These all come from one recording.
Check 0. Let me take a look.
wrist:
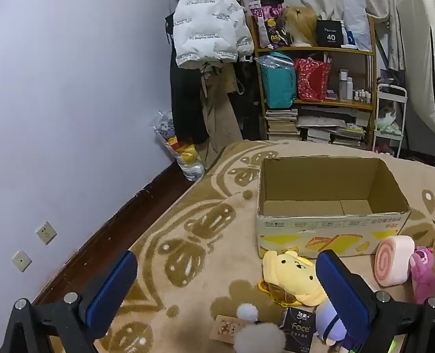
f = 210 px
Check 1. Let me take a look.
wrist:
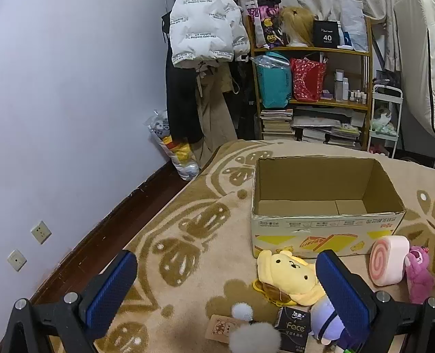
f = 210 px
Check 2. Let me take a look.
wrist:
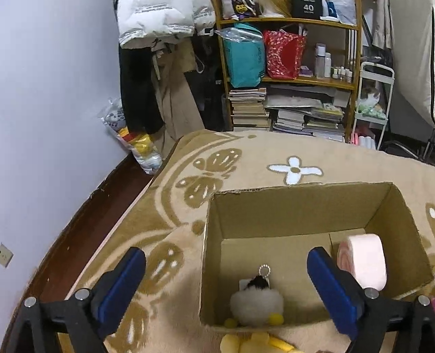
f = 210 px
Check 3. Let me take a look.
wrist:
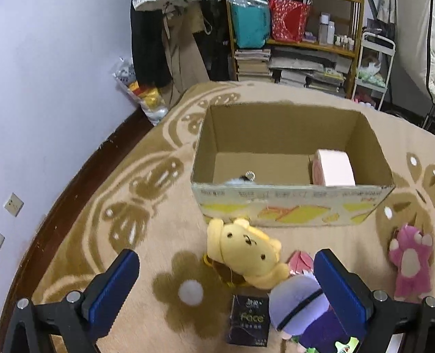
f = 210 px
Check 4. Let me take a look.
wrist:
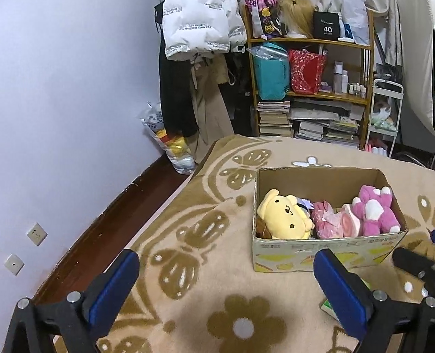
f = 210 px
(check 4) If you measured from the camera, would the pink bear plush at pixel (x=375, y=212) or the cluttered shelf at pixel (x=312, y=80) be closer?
the pink bear plush
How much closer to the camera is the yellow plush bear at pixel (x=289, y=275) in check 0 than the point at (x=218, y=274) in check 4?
8.0 centimetres
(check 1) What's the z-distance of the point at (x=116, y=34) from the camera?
91.1 centimetres
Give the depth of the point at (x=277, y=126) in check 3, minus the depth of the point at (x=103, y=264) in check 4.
-60.0 centimetres
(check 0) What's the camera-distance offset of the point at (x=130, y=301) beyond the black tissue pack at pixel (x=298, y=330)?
10.3 centimetres
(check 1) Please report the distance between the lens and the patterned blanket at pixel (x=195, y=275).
32.7 centimetres
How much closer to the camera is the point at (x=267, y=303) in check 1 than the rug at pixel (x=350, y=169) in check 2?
13.4 centimetres
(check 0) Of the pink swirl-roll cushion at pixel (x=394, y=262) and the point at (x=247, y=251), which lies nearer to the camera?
the pink swirl-roll cushion at pixel (x=394, y=262)
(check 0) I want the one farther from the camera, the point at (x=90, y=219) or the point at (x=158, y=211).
the point at (x=158, y=211)
